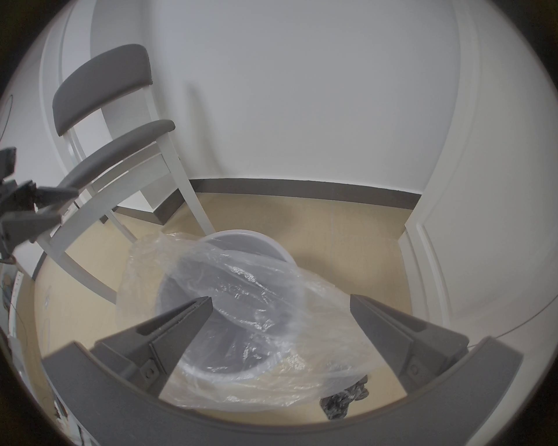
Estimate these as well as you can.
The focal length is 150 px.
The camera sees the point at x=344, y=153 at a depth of 0.509 m.
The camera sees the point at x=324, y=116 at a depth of 0.434 m.
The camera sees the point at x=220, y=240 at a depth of 0.259 m.
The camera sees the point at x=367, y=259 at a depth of 0.451 m.
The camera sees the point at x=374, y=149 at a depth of 0.464 m.
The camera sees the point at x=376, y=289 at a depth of 0.378 m.
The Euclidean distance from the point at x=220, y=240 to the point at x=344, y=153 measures 0.524 m.
